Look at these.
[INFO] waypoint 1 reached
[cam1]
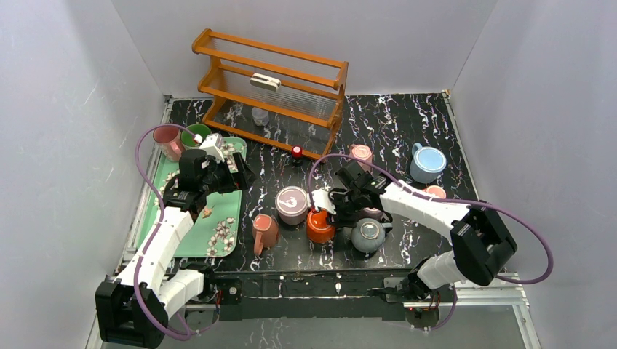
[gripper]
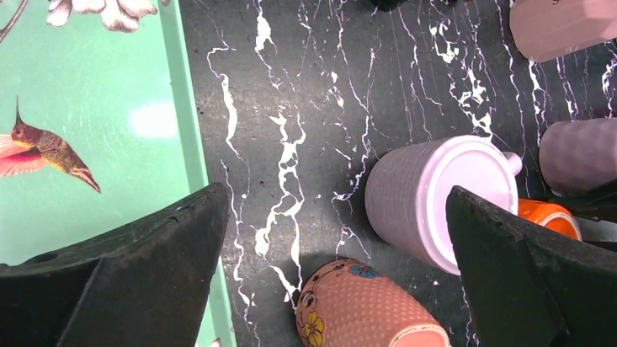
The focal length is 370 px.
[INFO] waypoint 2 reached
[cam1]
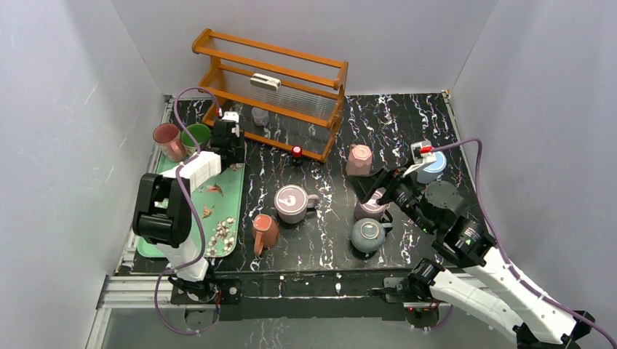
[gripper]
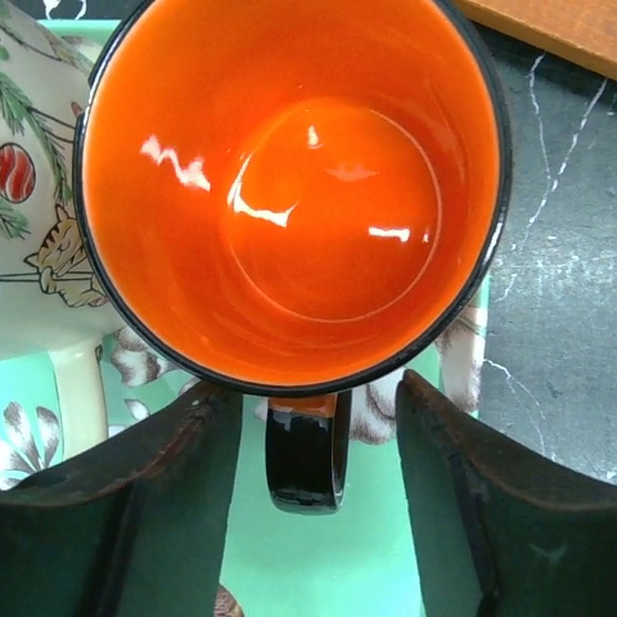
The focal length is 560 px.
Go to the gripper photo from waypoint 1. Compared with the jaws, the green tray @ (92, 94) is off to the left.
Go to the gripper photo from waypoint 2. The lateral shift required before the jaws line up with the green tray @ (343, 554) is 0.009m right.
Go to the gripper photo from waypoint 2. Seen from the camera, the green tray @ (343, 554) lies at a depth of 0.197m.
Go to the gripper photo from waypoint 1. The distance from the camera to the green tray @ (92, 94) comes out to 0.229m.
